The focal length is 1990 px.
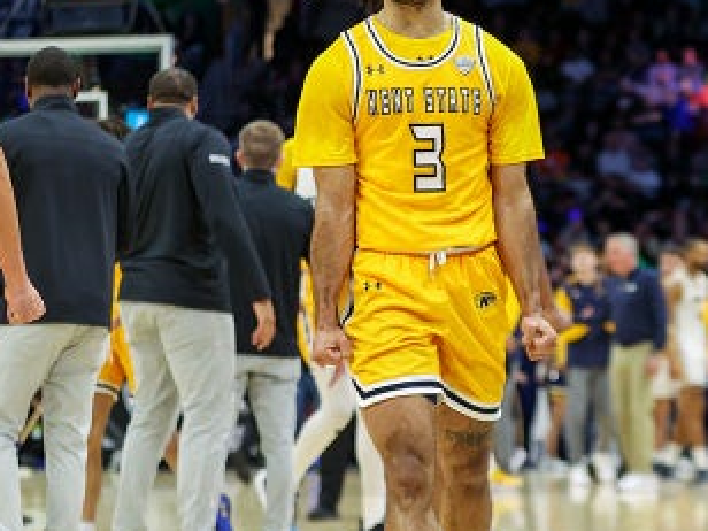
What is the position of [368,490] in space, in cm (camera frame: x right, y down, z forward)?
(8, 114, 1008)

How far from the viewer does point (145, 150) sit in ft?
29.9

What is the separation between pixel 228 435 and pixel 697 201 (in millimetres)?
17356

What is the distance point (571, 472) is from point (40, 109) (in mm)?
10122

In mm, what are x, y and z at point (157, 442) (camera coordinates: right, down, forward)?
(-901, 812, 9168)

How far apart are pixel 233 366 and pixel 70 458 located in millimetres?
1231

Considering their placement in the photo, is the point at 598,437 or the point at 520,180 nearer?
the point at 520,180

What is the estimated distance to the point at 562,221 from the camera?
2507 cm

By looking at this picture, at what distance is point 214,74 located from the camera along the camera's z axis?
79.2 feet

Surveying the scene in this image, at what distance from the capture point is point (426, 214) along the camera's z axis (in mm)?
6339

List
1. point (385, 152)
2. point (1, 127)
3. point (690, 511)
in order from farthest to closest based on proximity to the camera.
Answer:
point (690, 511) > point (1, 127) > point (385, 152)

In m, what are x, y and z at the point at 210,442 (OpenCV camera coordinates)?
(-0.64, 0.79, 8.91)

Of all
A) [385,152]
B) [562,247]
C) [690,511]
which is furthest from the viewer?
[562,247]

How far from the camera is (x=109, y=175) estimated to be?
26.6 feet

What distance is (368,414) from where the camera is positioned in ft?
20.1

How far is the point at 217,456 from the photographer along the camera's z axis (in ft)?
29.3

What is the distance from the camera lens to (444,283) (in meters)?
6.26

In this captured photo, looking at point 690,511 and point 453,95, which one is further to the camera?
point 690,511

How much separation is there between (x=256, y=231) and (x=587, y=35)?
18.3m

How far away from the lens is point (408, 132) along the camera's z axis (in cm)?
637

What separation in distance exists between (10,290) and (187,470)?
3401mm

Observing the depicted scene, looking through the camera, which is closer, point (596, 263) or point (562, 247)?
point (596, 263)

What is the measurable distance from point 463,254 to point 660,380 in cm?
1194
